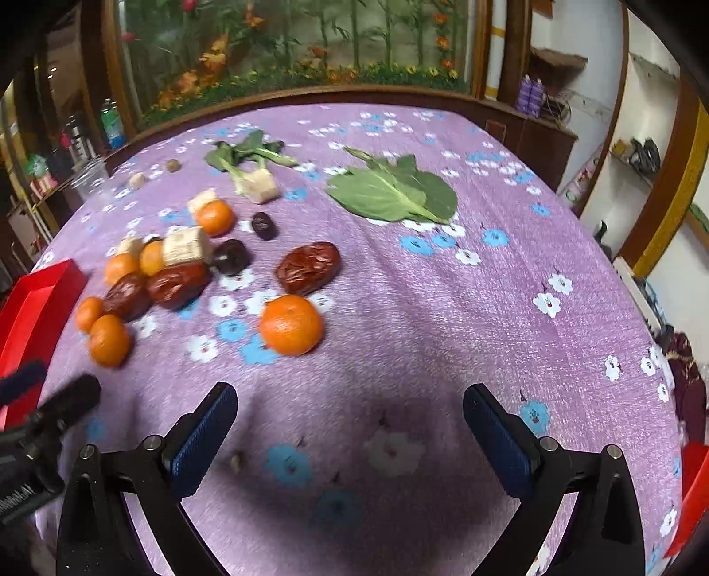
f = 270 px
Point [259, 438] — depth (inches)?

about 4.7 in

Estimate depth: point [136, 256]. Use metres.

about 0.177 m

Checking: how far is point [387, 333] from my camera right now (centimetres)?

about 15.4 cm

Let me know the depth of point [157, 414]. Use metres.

about 0.121 m

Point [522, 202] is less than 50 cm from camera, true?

yes

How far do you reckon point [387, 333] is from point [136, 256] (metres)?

about 0.214 m

